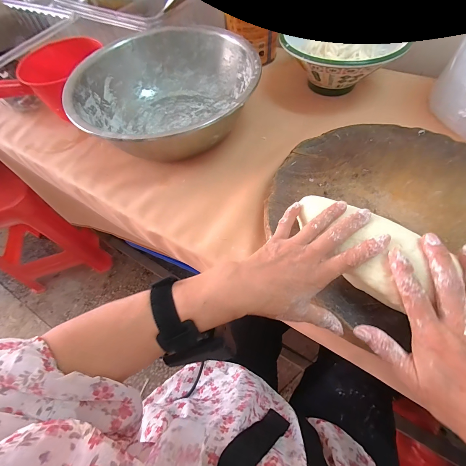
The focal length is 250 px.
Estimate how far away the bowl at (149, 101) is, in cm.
47.8
